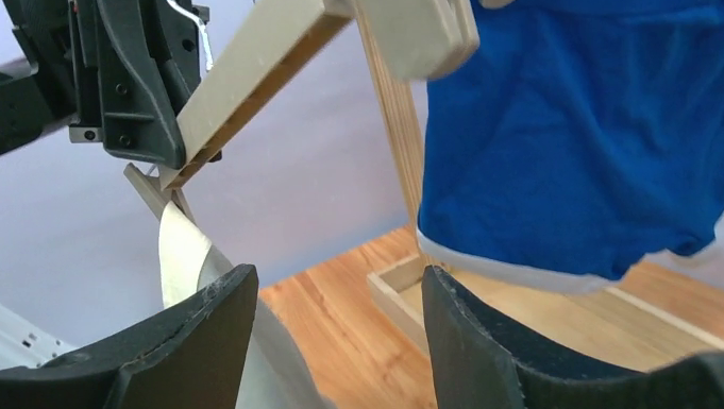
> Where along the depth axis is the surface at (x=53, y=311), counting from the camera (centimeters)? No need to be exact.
Looks like 74cm.
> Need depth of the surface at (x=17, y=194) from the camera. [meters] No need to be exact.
0.67m.
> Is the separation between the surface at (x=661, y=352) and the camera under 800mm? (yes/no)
yes
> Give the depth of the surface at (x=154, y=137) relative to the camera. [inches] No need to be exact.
I'd estimate 10in.
